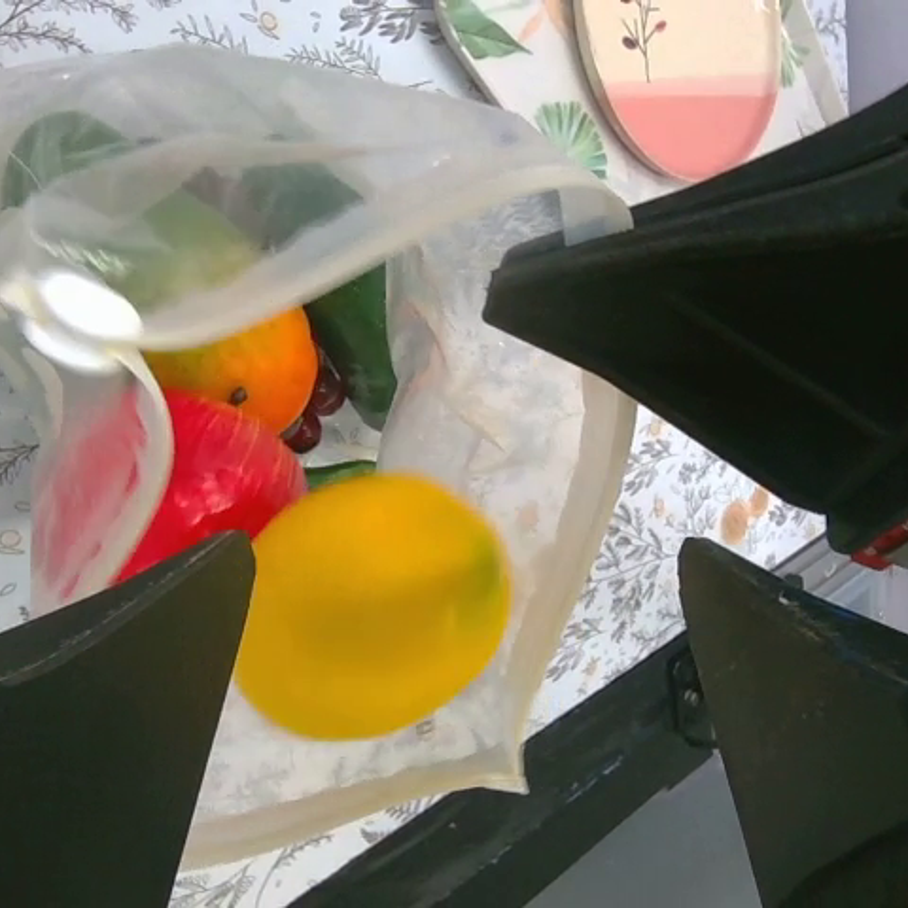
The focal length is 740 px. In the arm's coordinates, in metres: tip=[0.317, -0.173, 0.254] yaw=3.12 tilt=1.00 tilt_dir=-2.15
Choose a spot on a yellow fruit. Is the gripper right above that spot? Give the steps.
Yellow fruit: pixel (371, 606)
Going straight down, the gripper lands at: (357, 523)
Error right in the picture ≈ 0.000 m
Error up in the picture ≈ -0.019 m
Picture right, in the arm's axes = (cos(yaw), sin(yaw)) = (cos(3.12), sin(3.12)) = (-1.000, 0.022)
Picture up, in the arm's axes = (-sin(yaw), cos(yaw)) = (-0.022, -1.000)
Move = error right × picture right + error up × picture up = 0.000 × (-1.000, 0.022) + (-0.019) × (-0.022, -1.000) = (0.000, 0.019) m
Target = tip + move = (0.317, -0.173) + (0.000, 0.019) = (0.317, -0.154) m
Length of the move = √(0.000² + 0.019²) = 0.019 m
Lined up (within 0.02 m)? 0.019 < 0.02, so yes
